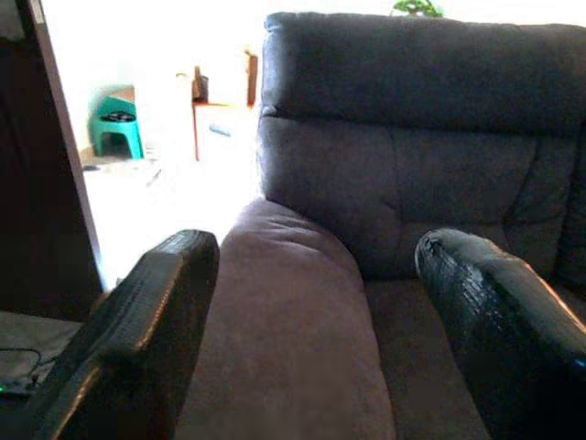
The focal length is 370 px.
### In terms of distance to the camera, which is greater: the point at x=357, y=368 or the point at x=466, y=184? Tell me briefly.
The point at x=466, y=184 is further away.

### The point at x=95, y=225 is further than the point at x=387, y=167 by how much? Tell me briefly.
Estimated 0.266 metres.

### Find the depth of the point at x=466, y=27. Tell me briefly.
That's 0.739 metres.

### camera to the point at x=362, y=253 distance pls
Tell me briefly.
0.762 metres from the camera.

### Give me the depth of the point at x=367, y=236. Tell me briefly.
The depth is 0.755 metres.

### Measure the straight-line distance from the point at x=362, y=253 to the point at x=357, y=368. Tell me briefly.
Looks like 0.340 metres.

